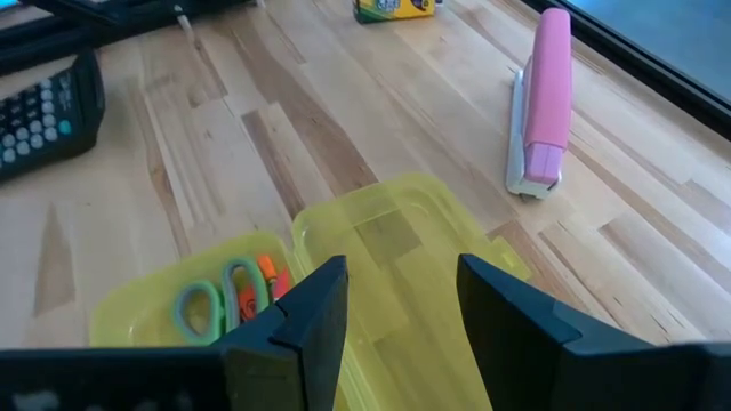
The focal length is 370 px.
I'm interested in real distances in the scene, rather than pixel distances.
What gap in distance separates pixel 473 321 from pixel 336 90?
14.70 inches

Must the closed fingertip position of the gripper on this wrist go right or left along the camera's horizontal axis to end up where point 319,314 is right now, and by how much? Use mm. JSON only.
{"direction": "left", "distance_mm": 21}

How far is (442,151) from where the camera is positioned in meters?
0.369

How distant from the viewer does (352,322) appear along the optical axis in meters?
0.280

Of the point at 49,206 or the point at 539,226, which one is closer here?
the point at 539,226

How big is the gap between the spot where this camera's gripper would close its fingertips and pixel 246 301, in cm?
21.5

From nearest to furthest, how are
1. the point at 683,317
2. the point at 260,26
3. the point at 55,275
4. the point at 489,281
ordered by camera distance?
1. the point at 489,281
2. the point at 683,317
3. the point at 55,275
4. the point at 260,26

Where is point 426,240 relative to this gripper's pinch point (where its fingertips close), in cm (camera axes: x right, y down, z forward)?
(3.6, 1.0, 20.6)

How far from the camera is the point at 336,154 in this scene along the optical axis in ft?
1.216

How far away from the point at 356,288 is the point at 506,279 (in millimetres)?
217

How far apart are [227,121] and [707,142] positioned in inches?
19.36

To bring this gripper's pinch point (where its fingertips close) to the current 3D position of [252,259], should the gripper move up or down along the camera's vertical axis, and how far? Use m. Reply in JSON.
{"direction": "down", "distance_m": 0.025}

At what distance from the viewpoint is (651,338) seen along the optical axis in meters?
0.266

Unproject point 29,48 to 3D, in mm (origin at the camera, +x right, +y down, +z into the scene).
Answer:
(-430, -198, 459)

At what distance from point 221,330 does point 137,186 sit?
7.11 inches

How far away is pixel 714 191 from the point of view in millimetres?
333

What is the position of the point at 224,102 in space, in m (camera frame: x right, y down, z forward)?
(-0.168, -0.119, 0.418)

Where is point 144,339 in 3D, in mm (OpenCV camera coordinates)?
(-173, 100, 277)

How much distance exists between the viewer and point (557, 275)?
0.295m

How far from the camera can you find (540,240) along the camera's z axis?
12.29 inches

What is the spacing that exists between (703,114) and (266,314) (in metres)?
0.487

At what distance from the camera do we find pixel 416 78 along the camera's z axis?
429 millimetres

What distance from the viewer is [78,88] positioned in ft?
1.276

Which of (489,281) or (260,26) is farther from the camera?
(260,26)

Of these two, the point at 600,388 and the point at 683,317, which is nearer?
the point at 600,388

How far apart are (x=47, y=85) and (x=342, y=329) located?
493 mm

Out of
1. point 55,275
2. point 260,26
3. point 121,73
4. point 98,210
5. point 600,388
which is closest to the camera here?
point 600,388
